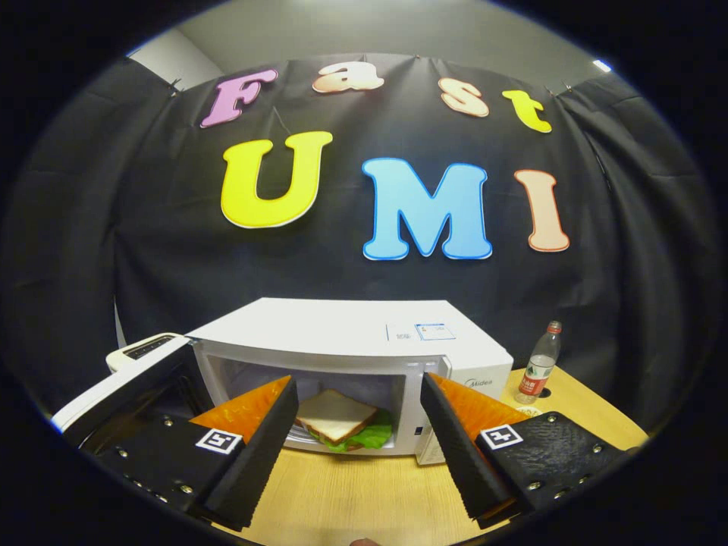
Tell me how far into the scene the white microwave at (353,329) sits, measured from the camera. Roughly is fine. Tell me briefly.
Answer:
Maybe 327 millimeters.
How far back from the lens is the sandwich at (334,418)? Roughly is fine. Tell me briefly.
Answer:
300 millimeters.
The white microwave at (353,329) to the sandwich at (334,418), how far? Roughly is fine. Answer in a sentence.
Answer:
It's about 161 millimeters.
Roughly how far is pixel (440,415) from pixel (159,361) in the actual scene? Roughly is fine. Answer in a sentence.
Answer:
That's roughly 270 millimeters.
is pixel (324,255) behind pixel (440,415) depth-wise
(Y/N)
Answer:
Y
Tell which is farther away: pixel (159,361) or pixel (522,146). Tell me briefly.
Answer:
pixel (522,146)
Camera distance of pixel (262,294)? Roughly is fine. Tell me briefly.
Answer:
605 millimeters or so.
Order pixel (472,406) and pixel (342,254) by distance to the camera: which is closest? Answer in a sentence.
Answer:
The nearer one is pixel (472,406).
